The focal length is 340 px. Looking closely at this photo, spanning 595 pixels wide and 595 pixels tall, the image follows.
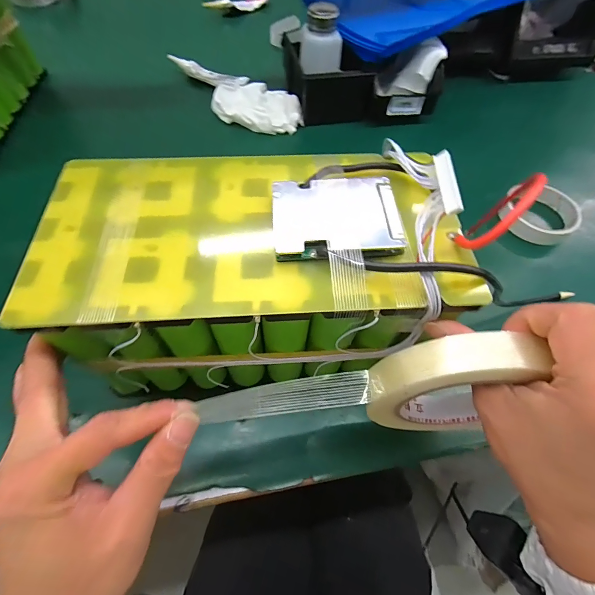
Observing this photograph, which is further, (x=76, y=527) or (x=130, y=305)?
(x=130, y=305)

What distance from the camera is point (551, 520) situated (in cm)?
18.0

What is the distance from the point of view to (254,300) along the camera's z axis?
0.196m

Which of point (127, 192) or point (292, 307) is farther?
point (127, 192)

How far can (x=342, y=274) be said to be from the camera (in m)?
0.196

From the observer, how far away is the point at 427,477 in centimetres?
81.0

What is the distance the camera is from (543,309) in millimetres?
171

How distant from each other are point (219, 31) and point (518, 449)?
883mm

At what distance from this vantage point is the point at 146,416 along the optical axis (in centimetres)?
17.9

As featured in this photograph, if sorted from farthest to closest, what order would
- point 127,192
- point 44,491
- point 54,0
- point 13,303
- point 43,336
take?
point 54,0 → point 127,192 → point 43,336 → point 13,303 → point 44,491

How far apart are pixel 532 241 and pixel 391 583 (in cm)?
46.0

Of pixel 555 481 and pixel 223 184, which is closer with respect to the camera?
pixel 555 481

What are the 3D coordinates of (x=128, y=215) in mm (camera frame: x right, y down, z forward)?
(-113, -55, 224)

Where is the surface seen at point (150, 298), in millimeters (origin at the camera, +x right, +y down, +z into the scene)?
(-85, 0, 194)

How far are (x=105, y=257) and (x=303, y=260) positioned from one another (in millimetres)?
122

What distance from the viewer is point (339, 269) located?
196mm

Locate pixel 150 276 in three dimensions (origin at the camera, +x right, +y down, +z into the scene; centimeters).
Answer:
(-8.9, -1.3, 20.2)

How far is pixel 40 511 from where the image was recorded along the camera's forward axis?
14.9cm

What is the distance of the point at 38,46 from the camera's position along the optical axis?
2.319 ft

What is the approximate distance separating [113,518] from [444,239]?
0.243m

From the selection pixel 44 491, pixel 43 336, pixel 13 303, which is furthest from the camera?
pixel 43 336

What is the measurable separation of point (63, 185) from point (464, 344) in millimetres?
282

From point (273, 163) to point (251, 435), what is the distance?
0.742 feet
